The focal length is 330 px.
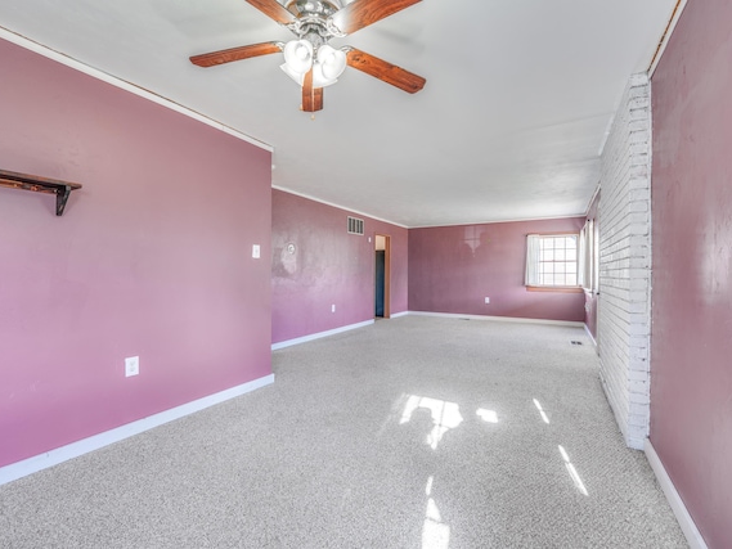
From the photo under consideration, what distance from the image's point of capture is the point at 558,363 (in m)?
3.99

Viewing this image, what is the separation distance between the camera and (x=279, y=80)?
2001 millimetres

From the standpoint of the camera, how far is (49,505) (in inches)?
57.8

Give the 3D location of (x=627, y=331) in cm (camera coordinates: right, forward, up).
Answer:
(159, 208, -35)

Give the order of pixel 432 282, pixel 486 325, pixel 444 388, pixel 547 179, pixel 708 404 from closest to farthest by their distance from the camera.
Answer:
pixel 708 404 → pixel 444 388 → pixel 547 179 → pixel 486 325 → pixel 432 282

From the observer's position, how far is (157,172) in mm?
2239

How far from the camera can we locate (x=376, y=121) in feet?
8.29

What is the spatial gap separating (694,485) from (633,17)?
6.58 feet

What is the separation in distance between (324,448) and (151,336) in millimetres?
1379

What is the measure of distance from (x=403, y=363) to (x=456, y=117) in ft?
8.68

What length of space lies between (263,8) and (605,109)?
2.41 meters

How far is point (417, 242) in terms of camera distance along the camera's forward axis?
326 inches

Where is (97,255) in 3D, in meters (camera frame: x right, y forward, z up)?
(-1.62, 1.95, 0.11)

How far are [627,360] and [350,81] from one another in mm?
2381

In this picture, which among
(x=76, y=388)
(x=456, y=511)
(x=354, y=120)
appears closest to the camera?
(x=456, y=511)

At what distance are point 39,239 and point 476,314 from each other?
737cm

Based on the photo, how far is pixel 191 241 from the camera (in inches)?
96.4

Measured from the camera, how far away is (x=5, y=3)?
56.5 inches

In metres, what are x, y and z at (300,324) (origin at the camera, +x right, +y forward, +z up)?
(-1.01, 5.04, -0.77)

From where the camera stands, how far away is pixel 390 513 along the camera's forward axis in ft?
4.84

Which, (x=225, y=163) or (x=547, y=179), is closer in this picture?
(x=225, y=163)

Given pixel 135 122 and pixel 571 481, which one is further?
pixel 135 122
